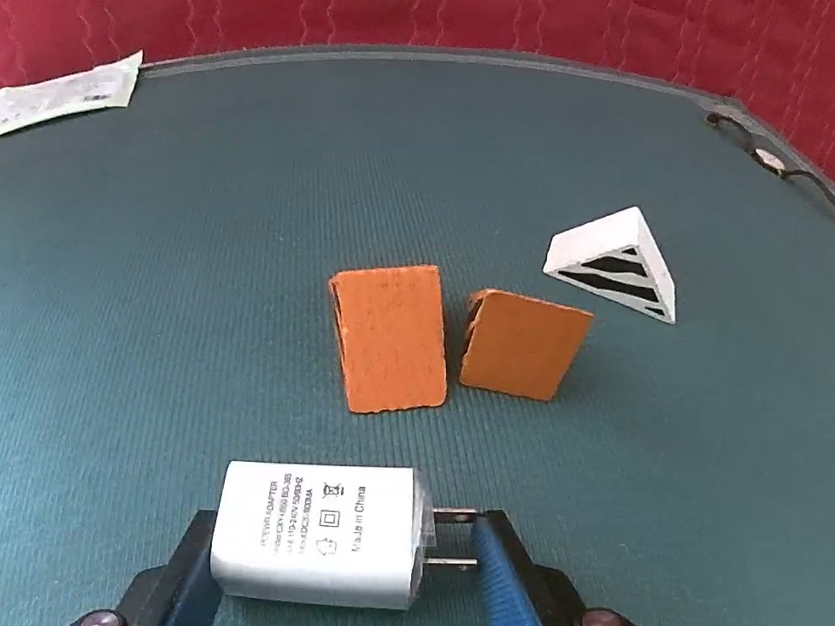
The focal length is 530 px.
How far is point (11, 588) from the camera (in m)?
0.11
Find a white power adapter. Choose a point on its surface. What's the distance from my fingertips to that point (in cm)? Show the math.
Where the fingertips would meet: pixel (355, 521), depth ~ 13.1 cm
White power adapter: pixel (322, 535), depth ~ 10.3 cm
Forward = object depth - fingertip depth = 10.3 - 13.1 = -2.8 cm
Right of the fingertips ~ -0.6 cm
Down from the fingertips ~ -0.4 cm
Distance = sqrt(forward**2 + right**2 + down**2) = sqrt((-2.8)**2 + (-0.6)**2 + (-0.4)**2) = 2.9 cm
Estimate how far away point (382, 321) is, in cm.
14.7
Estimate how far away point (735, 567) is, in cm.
11.9
